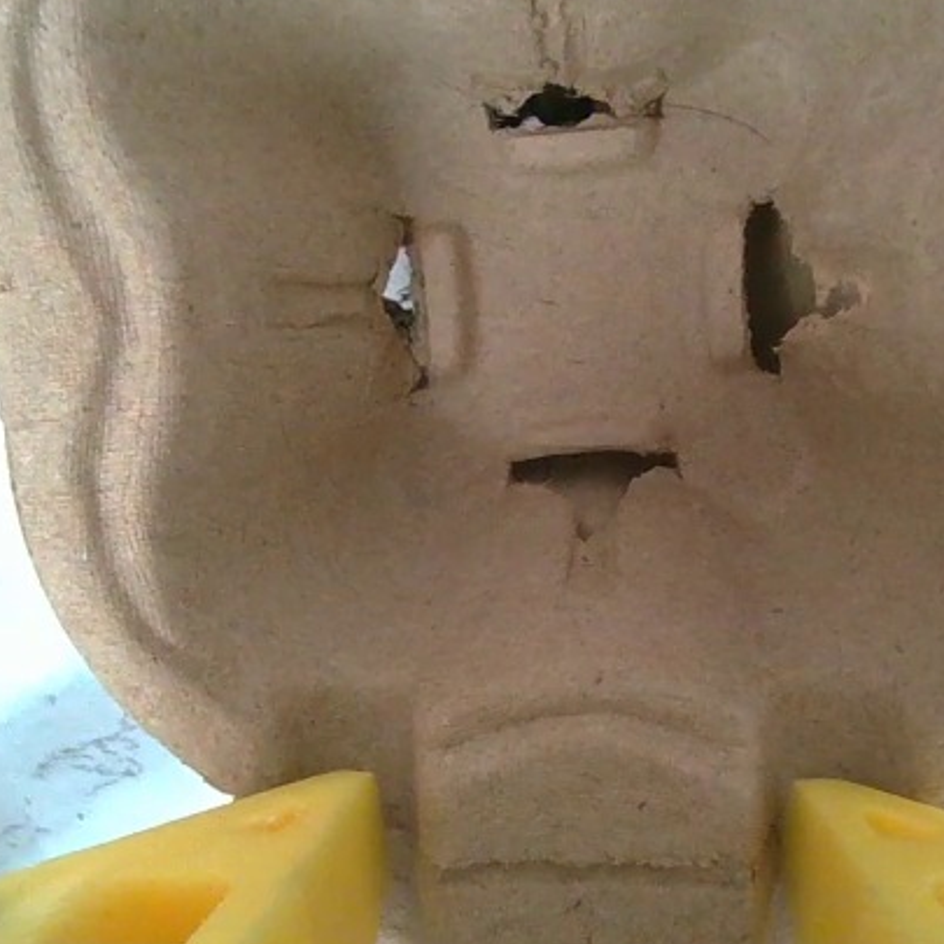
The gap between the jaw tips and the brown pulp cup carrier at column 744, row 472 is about 5.1cm.
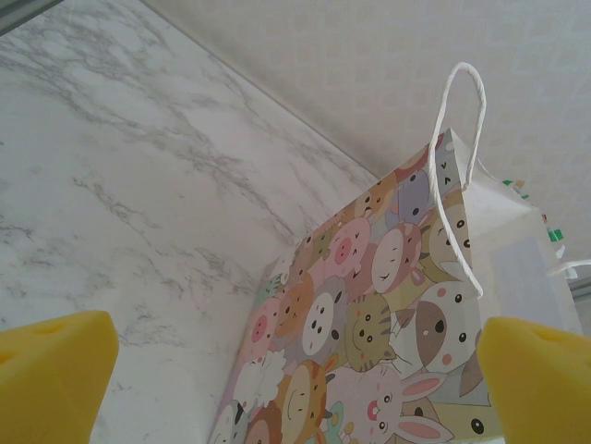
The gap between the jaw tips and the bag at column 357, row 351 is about 14.4cm.
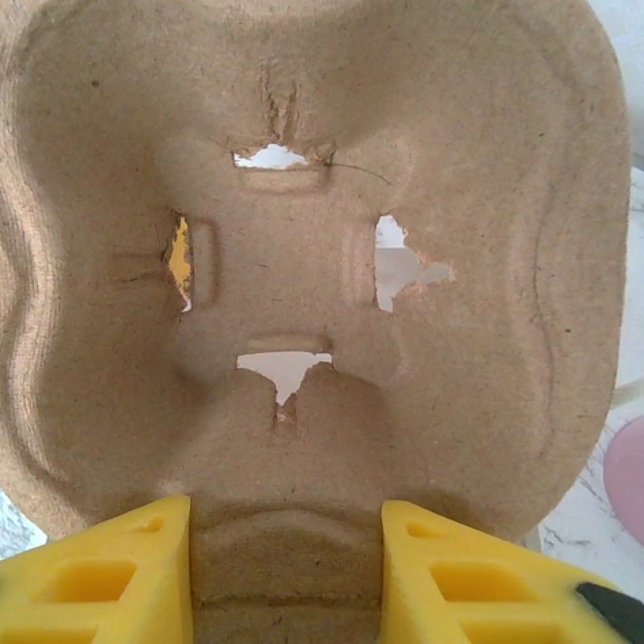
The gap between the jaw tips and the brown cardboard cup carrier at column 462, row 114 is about 7.9cm.
